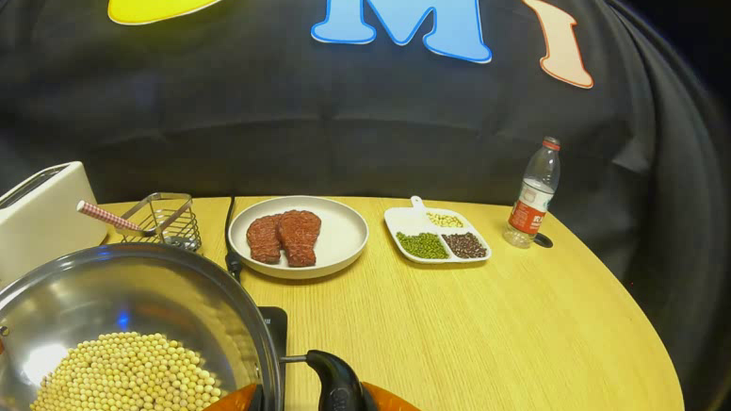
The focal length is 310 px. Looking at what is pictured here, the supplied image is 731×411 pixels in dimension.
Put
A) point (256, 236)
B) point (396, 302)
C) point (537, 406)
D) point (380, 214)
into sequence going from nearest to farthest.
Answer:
point (537, 406)
point (396, 302)
point (256, 236)
point (380, 214)

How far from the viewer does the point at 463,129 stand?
1.950 feet

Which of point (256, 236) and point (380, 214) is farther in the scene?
point (380, 214)

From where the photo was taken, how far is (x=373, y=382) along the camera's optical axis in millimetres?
245

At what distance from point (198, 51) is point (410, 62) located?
390 mm

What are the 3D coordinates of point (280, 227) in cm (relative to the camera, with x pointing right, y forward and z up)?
(-12.6, 43.5, -3.6)

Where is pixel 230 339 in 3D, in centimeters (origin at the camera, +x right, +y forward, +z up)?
(-8.1, 15.4, -9.2)

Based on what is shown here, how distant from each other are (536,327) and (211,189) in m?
0.653

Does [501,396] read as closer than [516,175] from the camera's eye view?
Yes

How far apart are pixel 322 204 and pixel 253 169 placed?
17.2 cm

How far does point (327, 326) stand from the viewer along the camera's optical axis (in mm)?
310

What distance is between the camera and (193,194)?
0.581m

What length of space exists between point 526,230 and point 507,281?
0.137 m

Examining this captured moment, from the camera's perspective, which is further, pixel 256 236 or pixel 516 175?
pixel 516 175

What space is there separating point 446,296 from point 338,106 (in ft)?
1.357

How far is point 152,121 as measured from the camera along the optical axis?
48.4cm

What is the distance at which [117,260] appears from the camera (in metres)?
0.171

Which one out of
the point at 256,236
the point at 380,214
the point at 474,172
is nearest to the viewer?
the point at 256,236

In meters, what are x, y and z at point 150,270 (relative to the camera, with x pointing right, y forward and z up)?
(-0.156, 0.176, -0.048)

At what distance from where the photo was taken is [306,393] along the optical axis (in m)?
0.220

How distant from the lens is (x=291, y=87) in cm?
51.6

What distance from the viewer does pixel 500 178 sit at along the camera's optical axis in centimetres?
65.5

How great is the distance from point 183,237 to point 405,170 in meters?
0.443
